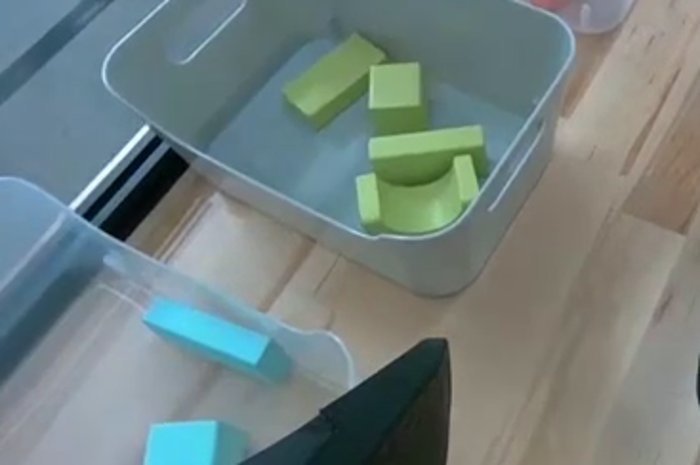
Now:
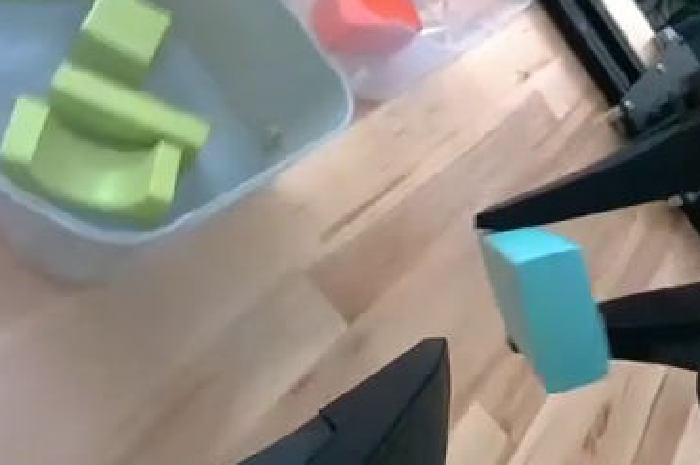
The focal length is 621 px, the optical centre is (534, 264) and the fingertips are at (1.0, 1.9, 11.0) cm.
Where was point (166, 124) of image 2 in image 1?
[452, 142]
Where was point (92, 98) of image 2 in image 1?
[396, 152]
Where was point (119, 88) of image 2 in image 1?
[410, 135]
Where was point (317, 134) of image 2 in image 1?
[555, 77]
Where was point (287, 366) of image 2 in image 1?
[644, 292]
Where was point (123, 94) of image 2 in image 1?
[413, 137]
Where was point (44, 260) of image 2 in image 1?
[424, 282]
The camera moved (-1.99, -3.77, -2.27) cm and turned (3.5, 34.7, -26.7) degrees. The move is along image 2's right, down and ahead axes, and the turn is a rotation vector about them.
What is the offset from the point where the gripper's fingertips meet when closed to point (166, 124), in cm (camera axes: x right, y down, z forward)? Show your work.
Same point in image 1: (452, 142)
Lens distortion: small
Corrected for the turn = (452, 142) rotated by (-3.5, -34.7, 26.7) degrees = (80, 18)
Shift in y = 18 - 124 = -106 px
Pixels from centre = 18 - 264 = -246 px
Depth = (focal length × move down - pixels from centre × move ahead) / shift = (621 × (-3.77) - (-246) × (-2.27)) / (-106) = (-2341.17 - 558.42) / (-106) = -2899.59 / (-106) = 27.4 cm
Right of the camera ≈ -16.4 cm
Down from the camera ≈ -6.2 cm
Offset = (right, down, depth) - fingertips = (-16.4, -6.2, 27.4) - (1.0, 1.9, 11.0) = (-17.4, -8.1, 16.4) cm
If I closed now, would that point be between the fingertips? no
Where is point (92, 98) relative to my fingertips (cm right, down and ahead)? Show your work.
Same point in image 1: (396, 152)
Lens distortion: small
Corrected for the turn = (396, 152) rotated by (-3.5, -34.7, 26.7) degrees = (-11, -20)
Shift in y = -20 - 98 = -118 px
Pixels from centre = -20 - 264 = -284 px
Depth = (focal length × move down - pixels from centre × move ahead) / shift = (621 × (-3.77) - (-284) × (-2.27)) / (-118) = (-2341.17 - 644.68) / (-118) = -2985.85 / (-118) = 25.3 cm
Right of the camera ≈ -18.3 cm
Down from the camera ≈ -6.9 cm
Offset = (right, down, depth) - fingertips = (-18.3, -6.9, 25.3) - (1.0, 1.9, 11.0) = (-19.3, -8.8, 14.3) cm
If I closed now, would that point be between the fingertips? no
